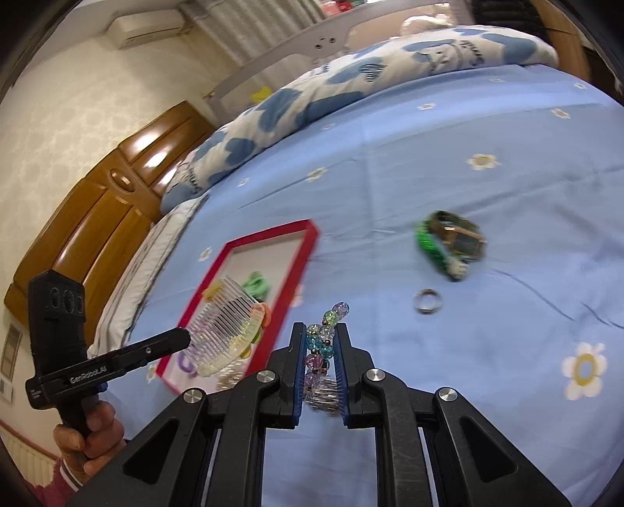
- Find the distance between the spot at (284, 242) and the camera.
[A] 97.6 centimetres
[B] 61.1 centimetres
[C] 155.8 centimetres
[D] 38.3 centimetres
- D
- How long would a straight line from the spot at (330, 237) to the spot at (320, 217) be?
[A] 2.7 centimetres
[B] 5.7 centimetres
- B
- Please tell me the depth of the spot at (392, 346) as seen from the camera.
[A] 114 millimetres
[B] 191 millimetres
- B
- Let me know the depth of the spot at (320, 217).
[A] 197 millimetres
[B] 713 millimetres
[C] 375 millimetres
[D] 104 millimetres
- C
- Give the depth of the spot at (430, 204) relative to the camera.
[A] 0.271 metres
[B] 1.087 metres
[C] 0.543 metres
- A
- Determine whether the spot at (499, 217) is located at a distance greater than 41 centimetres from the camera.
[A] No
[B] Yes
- A
